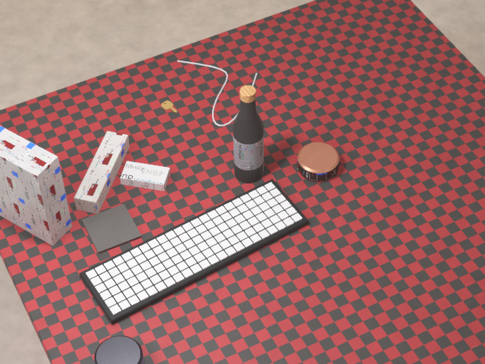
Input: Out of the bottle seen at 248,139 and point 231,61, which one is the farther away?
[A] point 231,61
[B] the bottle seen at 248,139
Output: [A] point 231,61
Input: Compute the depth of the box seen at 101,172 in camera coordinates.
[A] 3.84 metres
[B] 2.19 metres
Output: [B] 2.19 metres
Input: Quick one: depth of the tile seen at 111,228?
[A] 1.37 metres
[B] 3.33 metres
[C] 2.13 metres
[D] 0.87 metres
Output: [C] 2.13 metres
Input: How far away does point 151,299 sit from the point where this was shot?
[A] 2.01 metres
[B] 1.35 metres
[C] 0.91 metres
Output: [A] 2.01 metres
